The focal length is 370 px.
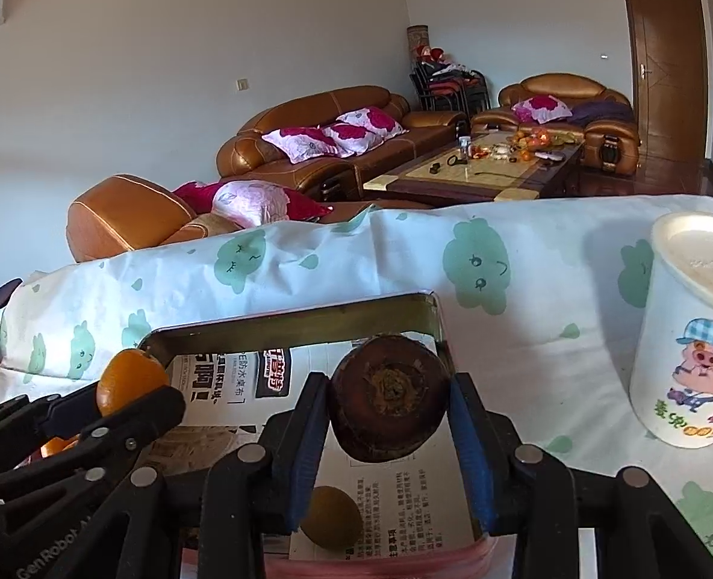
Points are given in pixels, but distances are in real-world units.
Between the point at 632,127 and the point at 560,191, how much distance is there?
5.560 ft

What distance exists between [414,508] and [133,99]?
2.666 meters

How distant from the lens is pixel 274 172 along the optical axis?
2130 millimetres

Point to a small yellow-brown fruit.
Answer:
[331,517]

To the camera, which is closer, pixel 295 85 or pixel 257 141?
pixel 257 141

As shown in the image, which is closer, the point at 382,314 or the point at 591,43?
the point at 382,314

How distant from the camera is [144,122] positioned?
1.994 meters

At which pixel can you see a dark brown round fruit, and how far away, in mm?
[389,403], 105 mm

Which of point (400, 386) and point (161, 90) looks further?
point (161, 90)

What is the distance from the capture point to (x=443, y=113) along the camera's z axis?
3213 mm

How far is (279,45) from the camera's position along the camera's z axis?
257.9 cm

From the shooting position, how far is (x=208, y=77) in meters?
2.242

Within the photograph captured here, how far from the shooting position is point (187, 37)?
199.8 centimetres

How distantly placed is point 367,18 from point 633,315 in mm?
4177

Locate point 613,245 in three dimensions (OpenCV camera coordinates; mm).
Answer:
(176, -31, 210)

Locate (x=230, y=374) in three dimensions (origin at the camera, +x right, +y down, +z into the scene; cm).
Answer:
(-8.7, 5.8, 24.0)

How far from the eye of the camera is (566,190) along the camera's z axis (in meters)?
1.650

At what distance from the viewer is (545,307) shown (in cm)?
21.6

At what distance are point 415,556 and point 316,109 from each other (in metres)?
3.096
